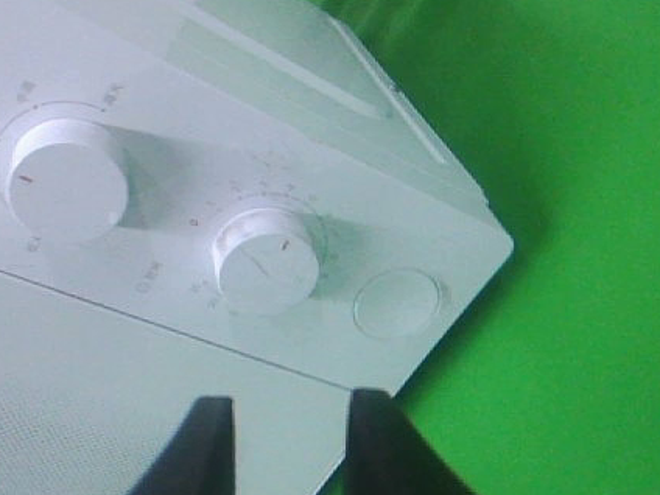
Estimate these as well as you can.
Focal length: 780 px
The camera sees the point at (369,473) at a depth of 4 inches.
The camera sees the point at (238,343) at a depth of 12 inches.
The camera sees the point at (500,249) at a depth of 12 inches.
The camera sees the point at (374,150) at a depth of 12 inches.
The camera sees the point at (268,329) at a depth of 12 inches.
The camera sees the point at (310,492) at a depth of 14 inches.
